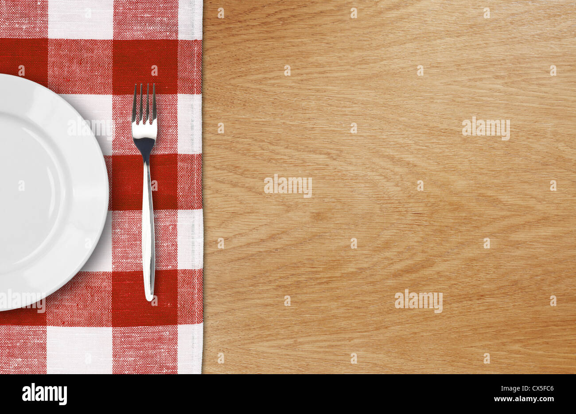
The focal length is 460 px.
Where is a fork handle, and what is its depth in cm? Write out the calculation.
Pixel: (148, 234)
Opposite edges: (147, 160), (149, 300)
Size in the image = sqrt((149 - 147)**2 + (300 - 160)**2) = 140 px
Physical size ~ 12.8 cm
Depth = focal length * physical size / size in the image = 460 * 12.8 / 140 = 42.1 cm
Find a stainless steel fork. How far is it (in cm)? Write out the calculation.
Pixel: (145, 147)
Opposite edges: (140, 83), (149, 299)
Size in the image = sqrt((149 - 140)**2 + (299 - 83)**2) = 216 px
Physical size ~ 19.9 cm
Depth = focal length * physical size / size in the image = 460 * 19.9 / 216 = 42.4 cm
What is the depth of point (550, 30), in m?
0.447
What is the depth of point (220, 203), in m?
0.438
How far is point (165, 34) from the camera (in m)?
0.427
